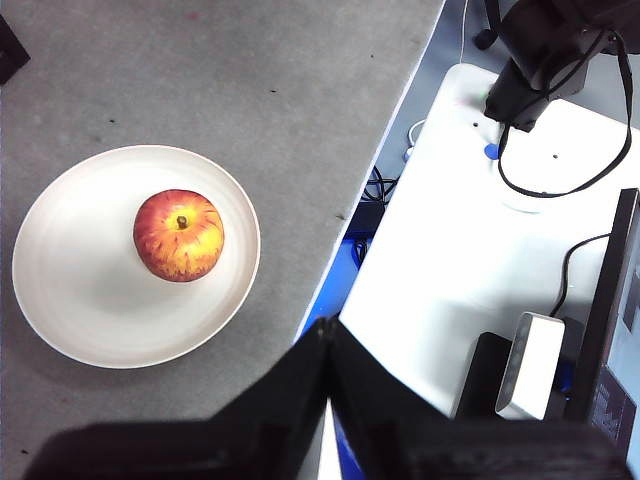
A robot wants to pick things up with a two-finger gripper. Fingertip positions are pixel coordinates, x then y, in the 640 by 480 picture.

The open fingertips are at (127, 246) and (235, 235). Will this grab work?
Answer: Yes

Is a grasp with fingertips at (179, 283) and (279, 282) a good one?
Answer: No

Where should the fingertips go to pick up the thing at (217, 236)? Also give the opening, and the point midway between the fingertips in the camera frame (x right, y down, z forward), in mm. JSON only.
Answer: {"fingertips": [[131, 263], [230, 215]], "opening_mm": 90, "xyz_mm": [-123, -2, 389]}

